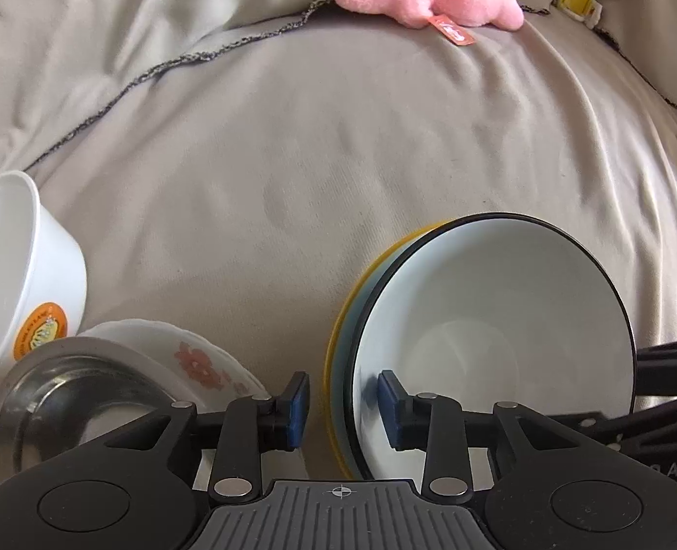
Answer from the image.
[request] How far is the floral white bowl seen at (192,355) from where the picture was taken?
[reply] about 17.5 centimeters
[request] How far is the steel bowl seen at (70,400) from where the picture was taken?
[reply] about 15.1 centimeters
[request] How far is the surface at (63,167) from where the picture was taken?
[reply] about 25.8 centimeters
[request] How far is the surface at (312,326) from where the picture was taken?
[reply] about 21.5 centimeters
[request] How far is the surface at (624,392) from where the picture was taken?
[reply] about 12.6 centimeters
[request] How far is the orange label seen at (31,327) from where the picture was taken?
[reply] about 15.3 centimeters
